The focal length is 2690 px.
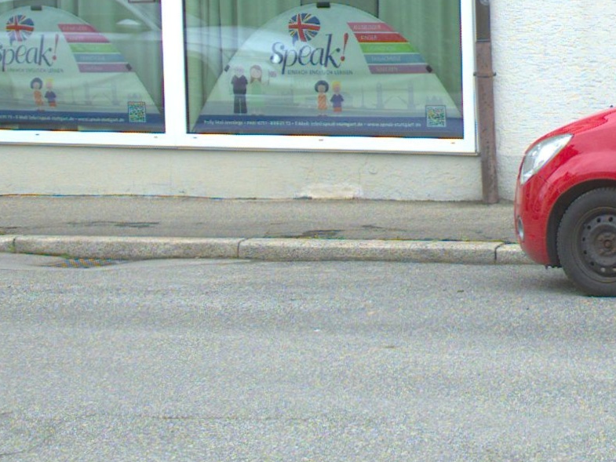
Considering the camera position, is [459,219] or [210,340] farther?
[459,219]

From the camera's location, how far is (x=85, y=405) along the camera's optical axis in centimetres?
1141

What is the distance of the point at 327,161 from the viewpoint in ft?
62.1

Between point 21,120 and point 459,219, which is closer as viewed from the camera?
point 459,219

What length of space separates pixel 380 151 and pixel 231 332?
5.41 meters

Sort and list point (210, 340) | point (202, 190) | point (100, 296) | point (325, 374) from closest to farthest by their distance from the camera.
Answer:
1. point (325, 374)
2. point (210, 340)
3. point (100, 296)
4. point (202, 190)

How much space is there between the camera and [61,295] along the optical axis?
15313 mm

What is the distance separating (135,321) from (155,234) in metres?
3.92

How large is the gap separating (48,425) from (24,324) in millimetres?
3210

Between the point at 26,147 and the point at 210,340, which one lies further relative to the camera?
the point at 26,147

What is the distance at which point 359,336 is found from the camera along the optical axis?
42.6 feet

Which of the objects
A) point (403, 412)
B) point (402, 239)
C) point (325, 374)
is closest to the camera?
point (403, 412)

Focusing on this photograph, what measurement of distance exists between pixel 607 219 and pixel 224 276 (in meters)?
3.02

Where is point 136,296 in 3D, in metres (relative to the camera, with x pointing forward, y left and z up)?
(15.26, 0.96, -0.36)

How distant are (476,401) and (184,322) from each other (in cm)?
330

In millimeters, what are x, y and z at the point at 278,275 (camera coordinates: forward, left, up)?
(16128, 172, -266)

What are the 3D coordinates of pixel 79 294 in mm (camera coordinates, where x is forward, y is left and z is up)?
(15315, 1288, -357)

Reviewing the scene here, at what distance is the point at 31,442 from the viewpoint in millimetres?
10696

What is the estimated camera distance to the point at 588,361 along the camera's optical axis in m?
11.9

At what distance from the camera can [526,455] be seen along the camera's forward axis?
385 inches

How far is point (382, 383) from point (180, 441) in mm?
1395

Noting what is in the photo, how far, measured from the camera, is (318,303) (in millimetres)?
14578

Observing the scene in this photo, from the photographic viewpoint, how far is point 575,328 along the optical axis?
1307 cm
